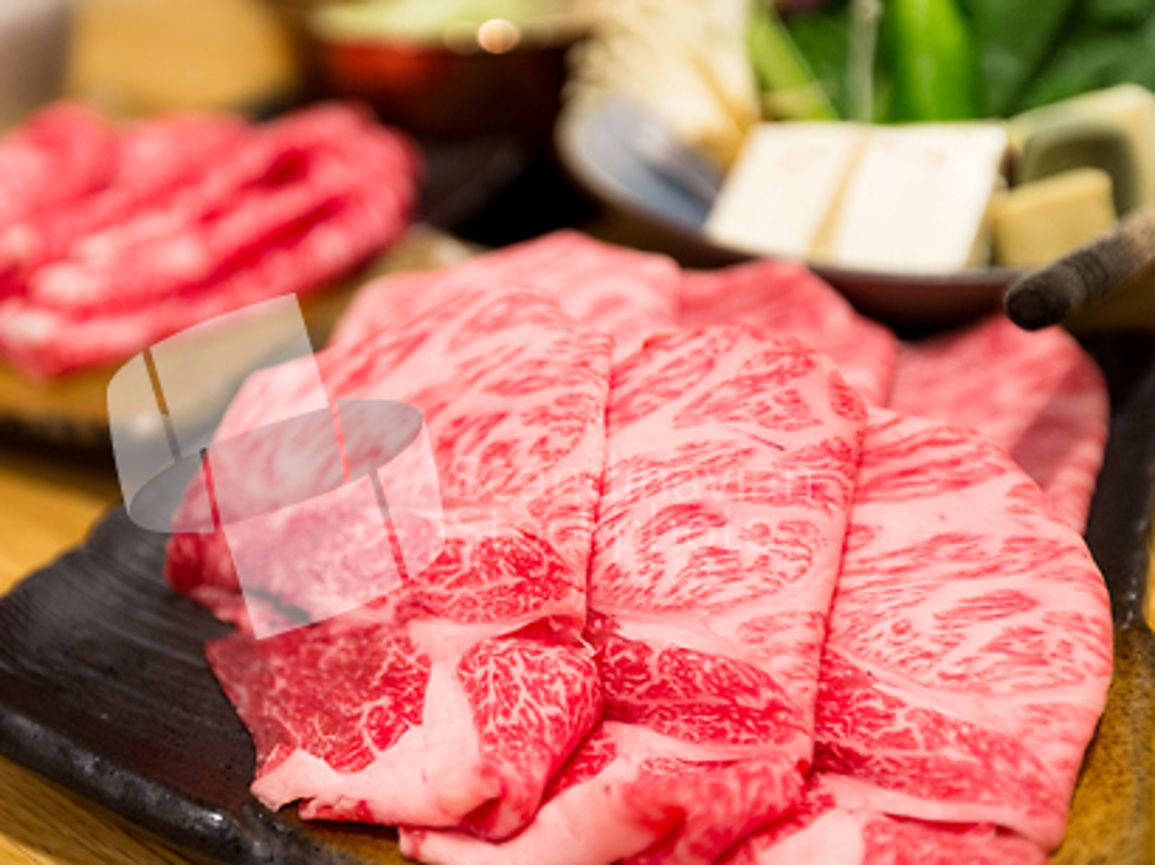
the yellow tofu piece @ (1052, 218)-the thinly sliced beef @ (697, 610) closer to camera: The thinly sliced beef
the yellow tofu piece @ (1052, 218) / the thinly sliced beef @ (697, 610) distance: 21.7 centimetres
